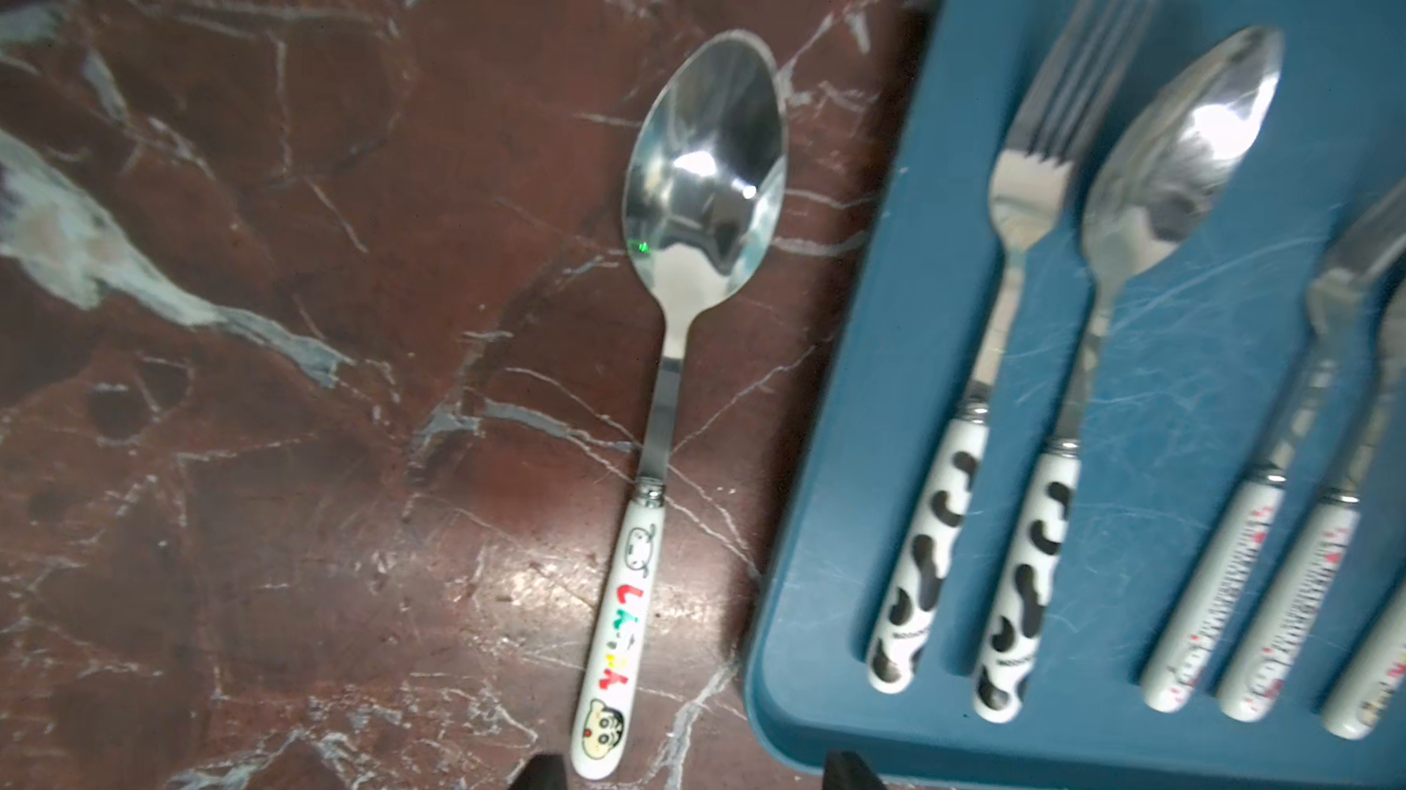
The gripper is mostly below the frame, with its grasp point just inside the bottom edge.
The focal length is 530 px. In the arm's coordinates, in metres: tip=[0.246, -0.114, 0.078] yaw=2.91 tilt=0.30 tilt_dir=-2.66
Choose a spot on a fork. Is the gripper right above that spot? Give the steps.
Fork: pixel (1056, 123)
Going straight down, the gripper lands at: (646, 610)
Error right in the image ~ 0.107 m
Error up in the image ~ 0.117 m
Image right, in the arm's axes = (cos(yaw), sin(yaw)) = (cos(2.91), sin(2.91)) = (-0.973, 0.230)
Image up, in the arm's axes = (-sin(yaw), cos(yaw)) = (-0.230, -0.973)
Move = error right * image right + error up * image up = 0.107 * (-0.973, 0.230) + 0.117 * (-0.230, -0.973) = (-0.131, -0.089) m
New position = tip + move = (0.246, -0.114) + (-0.131, -0.089) = (0.115, -0.203) m
Distance to move = sqrt((-0.131)**2 + (-0.089)**2) = 0.158 m
Lined up (within 0.02 m)? 0.158 >= 0.02, so no
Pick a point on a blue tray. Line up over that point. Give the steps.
Blue tray: pixel (1209, 338)
Going straight down, the gripper lands at: (646, 610)
Error right in the image ~ 0.178 m
Error up in the image ~ 0.067 m
Image right, in the arm's axes = (cos(yaw), sin(yaw)) = (cos(2.91), sin(2.91)) = (-0.973, 0.230)
Image up, in the arm's axes = (-sin(yaw), cos(yaw)) = (-0.230, -0.973)
Move = error right * image right + error up * image up = 0.178 * (-0.973, 0.230) + 0.067 * (-0.230, -0.973) = (-0.189, -0.024) m
New position = tip + move = (0.246, -0.114) + (-0.189, -0.024) = (0.057, -0.138) m
Distance to move = sqrt((-0.189)**2 + (-0.024)**2) = 0.191 m
Lined up to begin with (within 0.02 m)? 0.191 >= 0.02, so no
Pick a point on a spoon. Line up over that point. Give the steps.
Spoon: pixel (703, 199)
Going straight down, the gripper lands at: (646, 610)
Error right in the image ~ 0.014 m
Error up in the image ~ 0.097 m
Image right, in the arm's axes = (cos(yaw), sin(yaw)) = (cos(2.91), sin(2.91)) = (-0.973, 0.230)
Image up, in the arm's axes = (-sin(yaw), cos(yaw)) = (-0.230, -0.973)
Move = error right * image right + error up * image up = 0.014 * (-0.973, 0.230) + 0.097 * (-0.230, -0.973) = (-0.036, -0.091) m
New position = tip + move = (0.246, -0.114) + (-0.036, -0.091) = (0.210, -0.205) m
Distance to move = sqrt((-0.036)**2 + (-0.091)**2) = 0.098 m
Lined up to begin with (within 0.02 m)? 0.098 >= 0.02, so no
